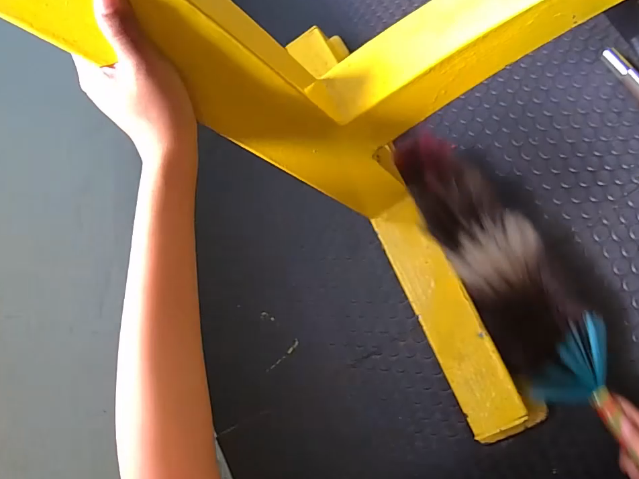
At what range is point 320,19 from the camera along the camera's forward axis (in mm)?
696

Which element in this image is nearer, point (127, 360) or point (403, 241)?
point (127, 360)

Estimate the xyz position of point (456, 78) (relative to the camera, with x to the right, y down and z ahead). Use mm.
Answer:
(105, -130, 300)

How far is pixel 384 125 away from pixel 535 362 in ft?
0.83

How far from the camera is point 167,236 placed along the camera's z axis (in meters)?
0.21

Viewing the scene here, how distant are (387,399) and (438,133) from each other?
1.161 feet

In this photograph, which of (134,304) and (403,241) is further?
(403,241)

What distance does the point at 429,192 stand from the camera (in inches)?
17.09

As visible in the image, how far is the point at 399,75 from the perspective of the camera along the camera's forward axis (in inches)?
11.58

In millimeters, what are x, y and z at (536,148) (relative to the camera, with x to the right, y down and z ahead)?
(257, -114, 442)

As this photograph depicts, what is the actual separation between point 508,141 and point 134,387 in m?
0.47

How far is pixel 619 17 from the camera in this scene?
34.0 centimetres

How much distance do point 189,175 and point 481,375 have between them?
1.068 ft

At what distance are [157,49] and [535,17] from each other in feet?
0.89

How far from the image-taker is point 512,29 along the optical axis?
266 millimetres

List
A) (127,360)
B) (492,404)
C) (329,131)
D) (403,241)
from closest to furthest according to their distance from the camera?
(127,360) → (329,131) → (492,404) → (403,241)

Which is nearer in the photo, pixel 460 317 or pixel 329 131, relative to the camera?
pixel 329 131

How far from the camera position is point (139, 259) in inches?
8.13

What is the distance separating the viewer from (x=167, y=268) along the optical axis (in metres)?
0.21

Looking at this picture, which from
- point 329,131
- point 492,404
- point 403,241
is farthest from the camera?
point 403,241

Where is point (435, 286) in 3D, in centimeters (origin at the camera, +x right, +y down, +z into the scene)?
(12.0, 4.9, 41.7)

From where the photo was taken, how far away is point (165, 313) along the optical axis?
0.20 m

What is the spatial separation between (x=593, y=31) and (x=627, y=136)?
168 millimetres
